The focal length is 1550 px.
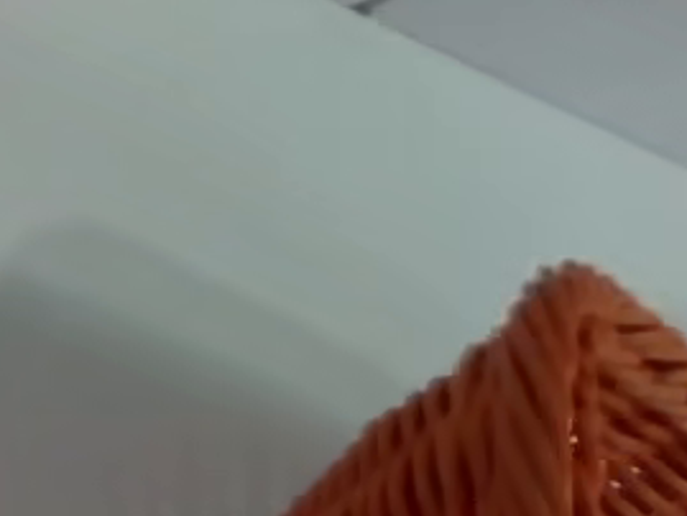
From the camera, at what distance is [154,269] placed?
0.333 metres

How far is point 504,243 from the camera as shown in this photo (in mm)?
457

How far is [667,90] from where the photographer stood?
1.726 feet

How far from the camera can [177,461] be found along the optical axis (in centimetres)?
31.7

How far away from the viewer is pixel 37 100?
32.4 centimetres

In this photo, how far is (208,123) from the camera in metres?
0.367

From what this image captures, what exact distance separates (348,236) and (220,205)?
0.048m

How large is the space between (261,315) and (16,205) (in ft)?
0.233

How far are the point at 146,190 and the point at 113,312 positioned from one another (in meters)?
0.035

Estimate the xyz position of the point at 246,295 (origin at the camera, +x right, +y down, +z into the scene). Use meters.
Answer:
(-0.022, 0.008, 0.354)

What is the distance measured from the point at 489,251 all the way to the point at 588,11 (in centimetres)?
7.9

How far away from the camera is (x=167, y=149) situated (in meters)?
0.351

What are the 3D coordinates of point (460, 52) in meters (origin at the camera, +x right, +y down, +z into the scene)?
(0.035, -0.062, 0.478)

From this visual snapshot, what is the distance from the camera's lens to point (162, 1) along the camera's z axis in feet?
1.216

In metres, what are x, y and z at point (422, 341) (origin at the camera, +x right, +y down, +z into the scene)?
(0.020, 0.022, 0.405)

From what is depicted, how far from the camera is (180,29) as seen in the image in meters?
0.373
